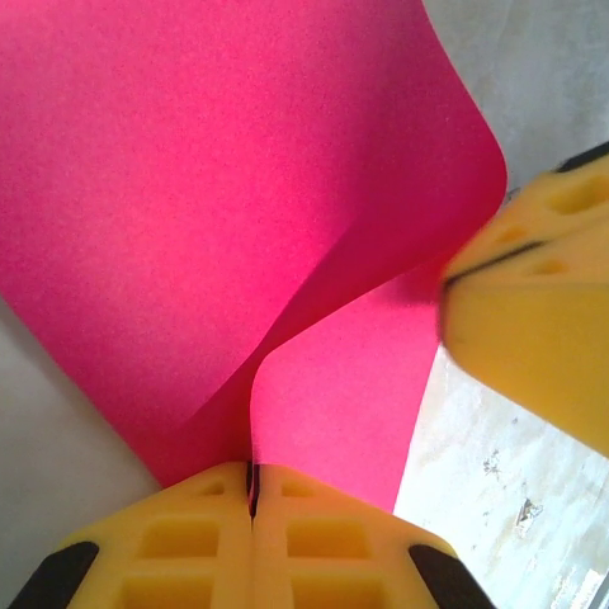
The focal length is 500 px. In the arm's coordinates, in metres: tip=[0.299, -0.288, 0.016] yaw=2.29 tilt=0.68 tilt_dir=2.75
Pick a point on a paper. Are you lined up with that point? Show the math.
Paper: pixel (169, 192)
Where the gripper would land if lowered vertically: (245, 485)
Offset right in the image: about -0.015 m
Offset up in the image: about 0.054 m
Image right, in the arm's axes = (cos(yaw), sin(yaw)) = (cos(2.29), sin(2.29)) = (-0.659, 0.752)
Image up, in the arm's axes = (-sin(yaw), cos(yaw)) = (-0.752, -0.659)
Move = offset right * image right + offset up * image up = -0.015 * (-0.659, 0.752) + 0.054 * (-0.752, -0.659) = (-0.031, -0.047) m
Goal = tip + move = (0.299, -0.288) + (-0.031, -0.047) = (0.268, -0.335) m
Length of the move = sqrt((-0.031)^2 + (-0.047)^2) = 0.056 m
Lined up (within 0.02 m)? 0.056 >= 0.02, so no
